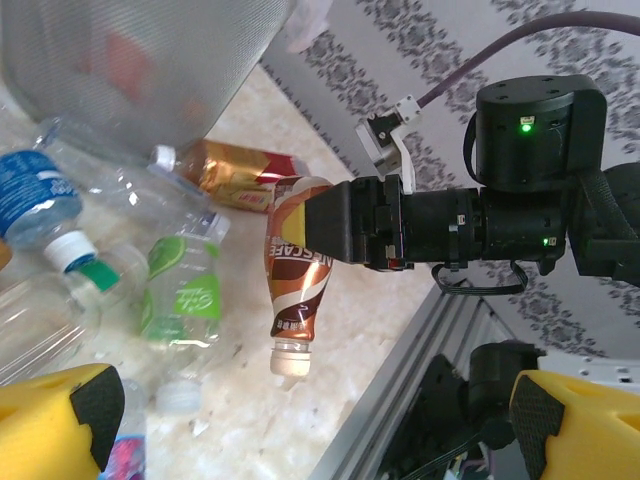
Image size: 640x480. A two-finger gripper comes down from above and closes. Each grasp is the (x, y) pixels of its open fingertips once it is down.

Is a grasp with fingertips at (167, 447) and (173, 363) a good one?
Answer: No

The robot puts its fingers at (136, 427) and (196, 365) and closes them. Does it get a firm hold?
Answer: No

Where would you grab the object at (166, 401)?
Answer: [[170, 434], [171, 374]]

